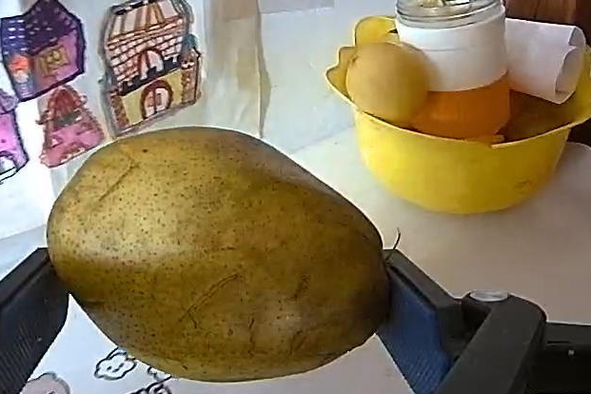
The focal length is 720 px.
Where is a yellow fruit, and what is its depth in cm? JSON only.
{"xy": [197, 246], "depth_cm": 11.5}
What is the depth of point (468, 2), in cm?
50.0
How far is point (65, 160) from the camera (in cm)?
50.6
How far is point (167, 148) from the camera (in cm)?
12.9
